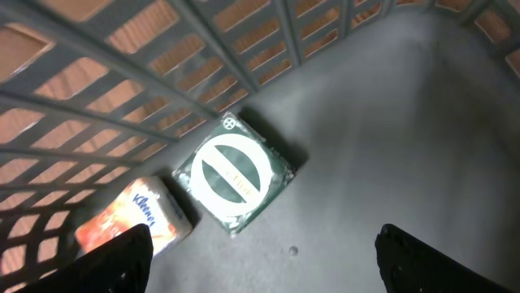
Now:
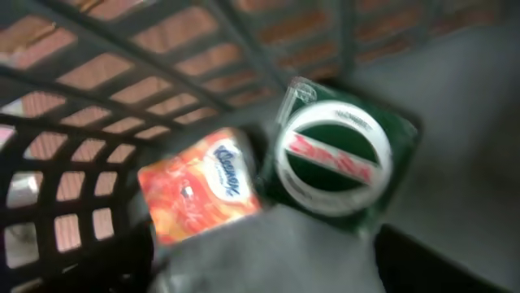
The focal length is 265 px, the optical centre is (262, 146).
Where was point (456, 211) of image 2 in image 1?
[315, 198]
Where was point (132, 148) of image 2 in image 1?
[67, 213]
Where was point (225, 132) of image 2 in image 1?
[138, 182]
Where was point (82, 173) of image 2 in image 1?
[23, 246]
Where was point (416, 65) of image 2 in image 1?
[264, 103]
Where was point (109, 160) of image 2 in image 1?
[46, 229]
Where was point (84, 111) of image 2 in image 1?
[11, 197]
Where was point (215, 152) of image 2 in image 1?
[134, 200]
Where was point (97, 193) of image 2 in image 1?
[41, 259]
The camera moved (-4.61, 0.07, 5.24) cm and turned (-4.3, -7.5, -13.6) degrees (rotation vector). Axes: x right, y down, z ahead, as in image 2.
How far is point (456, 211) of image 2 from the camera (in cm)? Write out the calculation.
In image 1: (315, 198)
Lens distortion: small
Corrected for the turn = (315, 198) rotated by (4.3, 7.5, 13.6) degrees = (339, 194)
Disparity in x = 339 − 456 = -117 px
Pixels from centre = 339 − 262 = 77 px
Depth = (focal length × move right − pixels from centre × move ahead) / disparity = (265 × (-4.61) − 77 × 5.24) / (-117) = (-1221.65 − 403.48) / (-117) = -1625.13 / (-117) = 13.9 cm
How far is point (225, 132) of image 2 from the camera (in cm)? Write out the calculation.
In image 1: (138, 182)
Lens distortion: small
Corrected for the turn = (138, 182) rotated by (4.3, 7.5, 13.6) degrees = (176, 136)
Disparity in x = 176 − 225 = -49 px
Pixels from centre = 176 − 262 = -86 px
Depth = (focal length × move right − pixels from centre × move ahead) / disparity = (265 × (-4.61) − (-86) × 5.24) / (-49) = (-1221.65 − (-450.64)) / (-49) = -771.01 / (-49) = 15.7 cm
